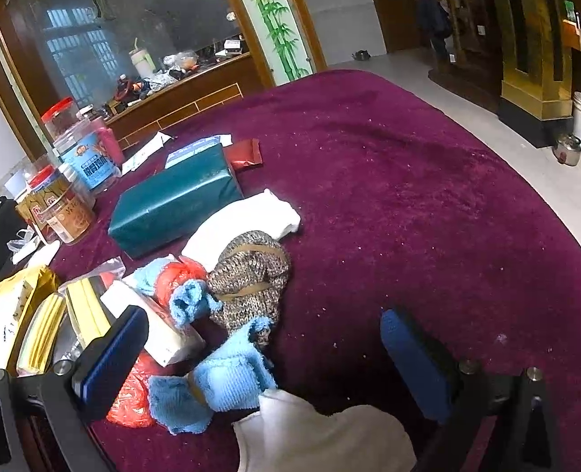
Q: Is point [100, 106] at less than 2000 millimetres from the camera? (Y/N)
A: Y.
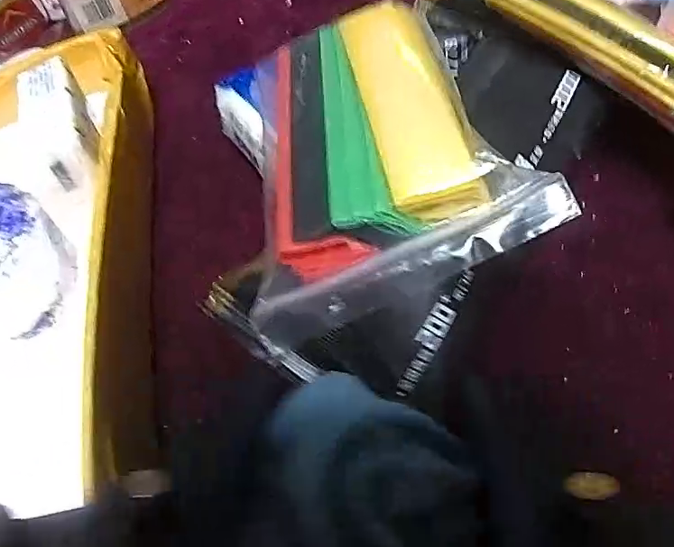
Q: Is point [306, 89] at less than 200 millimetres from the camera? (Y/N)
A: Y.
